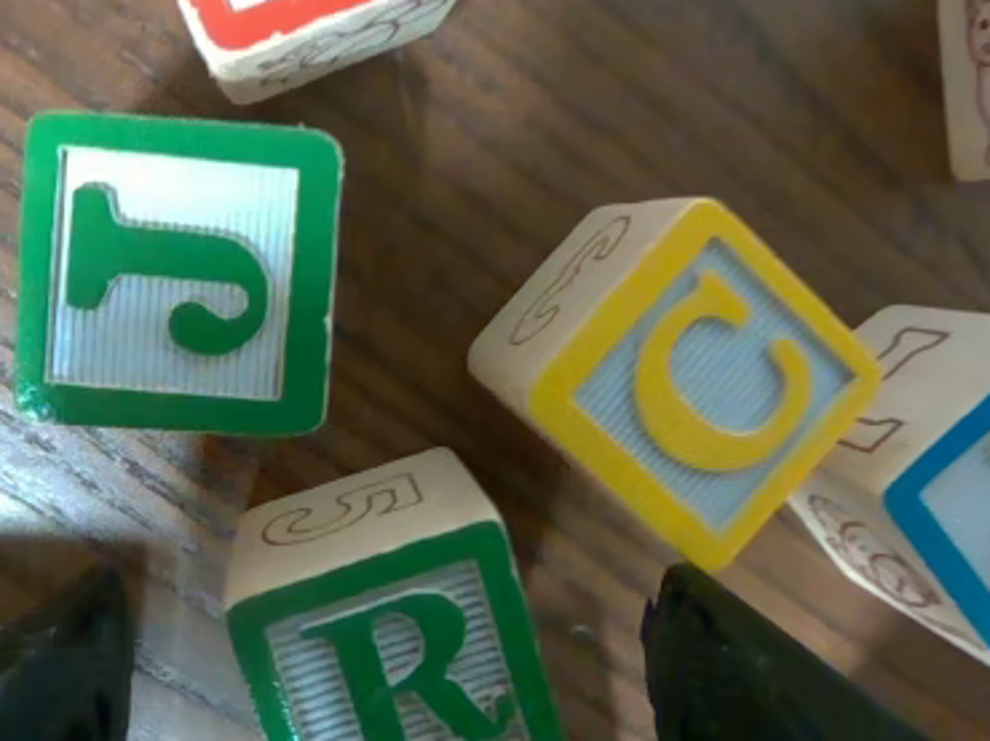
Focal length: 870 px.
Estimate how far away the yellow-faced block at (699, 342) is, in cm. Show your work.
Actual size ≈ 2.9 cm
Edge pixels: (587, 468), (776, 257)
Size in the image = √((776 − 587)² + (468 − 257)²) = 283 px
Depth = focal length × actual size / size in the image = 870 × 2.9 / 283 = 8.9 cm
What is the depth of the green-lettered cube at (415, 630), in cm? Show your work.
Actual size ≈ 2.9 cm
Edge pixels: (251, 682), (524, 596)
Size in the image = √((524 − 251)² + (682 − 596)²) = 286 px
Depth = focal length × actual size / size in the image = 870 × 2.9 / 286 = 8.8 cm
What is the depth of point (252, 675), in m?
0.09
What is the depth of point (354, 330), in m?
0.12
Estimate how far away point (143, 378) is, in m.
0.08
